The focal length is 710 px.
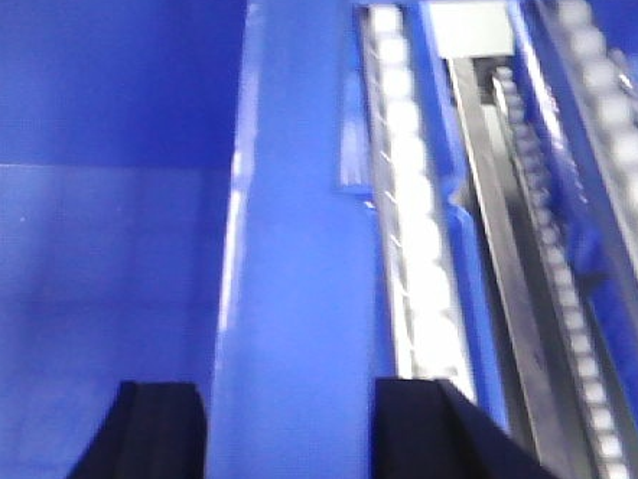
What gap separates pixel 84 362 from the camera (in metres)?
0.267

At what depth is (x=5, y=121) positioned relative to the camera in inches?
11.07

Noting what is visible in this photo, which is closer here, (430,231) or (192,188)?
(192,188)

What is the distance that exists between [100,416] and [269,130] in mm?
186

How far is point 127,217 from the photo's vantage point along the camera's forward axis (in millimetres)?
298

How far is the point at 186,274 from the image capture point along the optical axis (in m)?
0.292

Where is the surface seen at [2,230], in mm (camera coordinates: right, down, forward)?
(-134, -4, 295)

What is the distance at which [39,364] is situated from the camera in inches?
10.40

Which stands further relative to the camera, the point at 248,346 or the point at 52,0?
the point at 52,0

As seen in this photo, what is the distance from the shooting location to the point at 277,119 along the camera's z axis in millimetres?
120

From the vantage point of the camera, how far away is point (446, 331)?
1.452 feet

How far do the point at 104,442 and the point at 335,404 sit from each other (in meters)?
0.031

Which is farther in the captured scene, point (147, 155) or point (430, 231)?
point (430, 231)

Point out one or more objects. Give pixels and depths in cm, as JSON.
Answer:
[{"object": "bin", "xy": [303, 243], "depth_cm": 10.7}]

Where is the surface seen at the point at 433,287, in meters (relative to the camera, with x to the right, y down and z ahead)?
(0.072, 0.031, 0.460)

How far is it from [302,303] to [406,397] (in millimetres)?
20

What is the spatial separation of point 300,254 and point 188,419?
29 millimetres

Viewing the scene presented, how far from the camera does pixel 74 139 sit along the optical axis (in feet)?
0.949
